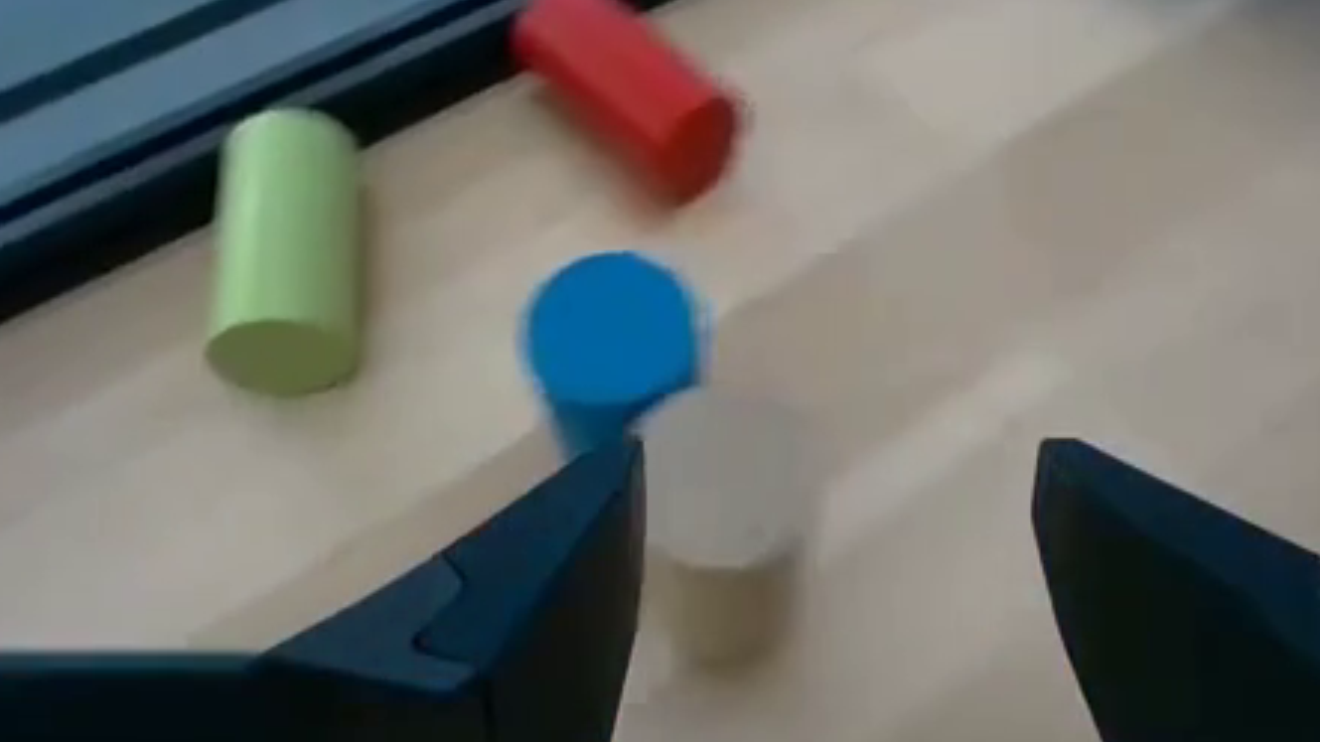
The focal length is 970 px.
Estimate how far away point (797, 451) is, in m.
0.146
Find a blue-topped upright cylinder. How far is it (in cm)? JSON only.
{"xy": [621, 335], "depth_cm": 15.7}
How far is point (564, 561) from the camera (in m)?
0.075
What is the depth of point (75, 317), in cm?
22.5
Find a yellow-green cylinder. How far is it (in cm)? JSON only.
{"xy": [287, 245], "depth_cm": 20.6}
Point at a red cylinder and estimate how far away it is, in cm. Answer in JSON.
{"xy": [624, 81], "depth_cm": 23.2}
